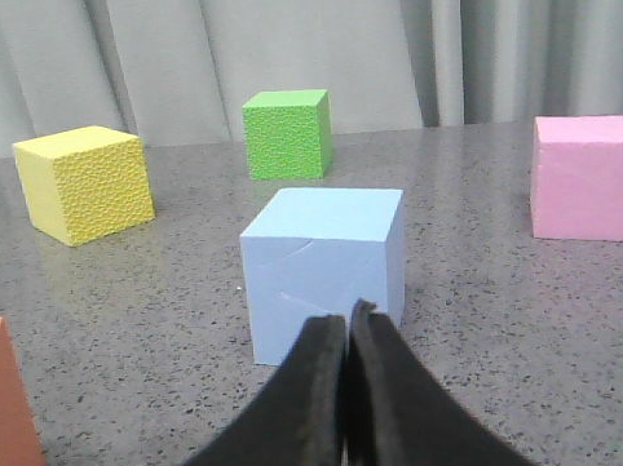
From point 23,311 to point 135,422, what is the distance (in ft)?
0.418

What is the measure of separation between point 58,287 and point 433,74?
417mm

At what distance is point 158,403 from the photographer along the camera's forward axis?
261 millimetres

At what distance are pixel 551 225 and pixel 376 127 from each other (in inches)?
11.67

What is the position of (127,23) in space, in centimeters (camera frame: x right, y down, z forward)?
(-16.8, -19.2, 58.7)

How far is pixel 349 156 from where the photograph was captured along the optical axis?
55.8 centimetres

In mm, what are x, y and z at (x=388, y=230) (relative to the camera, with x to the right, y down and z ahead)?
(31, -1, 250)

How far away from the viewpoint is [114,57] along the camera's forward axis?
2.025ft

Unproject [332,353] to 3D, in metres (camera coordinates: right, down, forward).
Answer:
(0.004, 0.020, 0.104)

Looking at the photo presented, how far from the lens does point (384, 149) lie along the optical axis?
0.570 meters

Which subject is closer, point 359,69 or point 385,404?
point 385,404

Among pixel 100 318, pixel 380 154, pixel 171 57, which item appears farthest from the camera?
pixel 171 57

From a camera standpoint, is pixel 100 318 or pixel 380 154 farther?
pixel 380 154

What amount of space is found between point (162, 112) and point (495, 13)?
0.339m

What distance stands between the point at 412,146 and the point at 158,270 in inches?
11.26

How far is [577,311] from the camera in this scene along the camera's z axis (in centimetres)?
29.6

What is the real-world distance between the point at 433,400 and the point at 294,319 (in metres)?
0.182

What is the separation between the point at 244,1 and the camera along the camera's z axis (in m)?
0.592

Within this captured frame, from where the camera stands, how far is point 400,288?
0.289 metres

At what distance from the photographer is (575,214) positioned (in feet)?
1.183

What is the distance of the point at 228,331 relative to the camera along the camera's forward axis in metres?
0.306

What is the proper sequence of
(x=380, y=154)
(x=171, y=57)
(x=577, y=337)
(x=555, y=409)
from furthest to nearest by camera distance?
(x=171, y=57) → (x=380, y=154) → (x=577, y=337) → (x=555, y=409)

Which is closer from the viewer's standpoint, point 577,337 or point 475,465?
point 475,465
